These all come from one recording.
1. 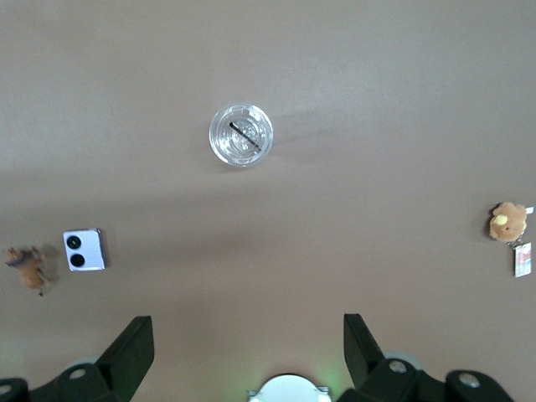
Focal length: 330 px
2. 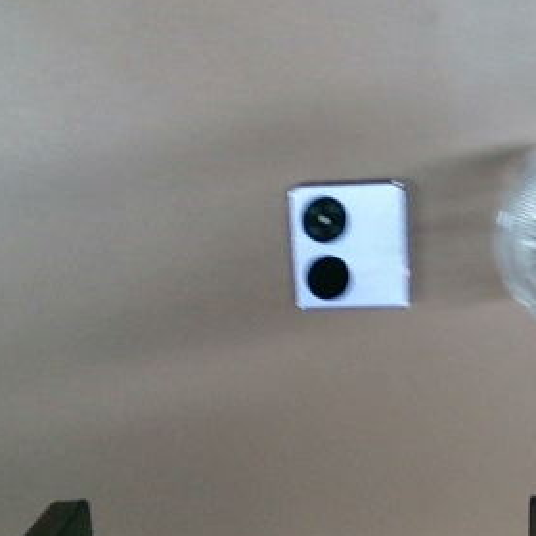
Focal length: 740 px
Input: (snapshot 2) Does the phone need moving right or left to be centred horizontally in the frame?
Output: Left
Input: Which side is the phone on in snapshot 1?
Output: Left
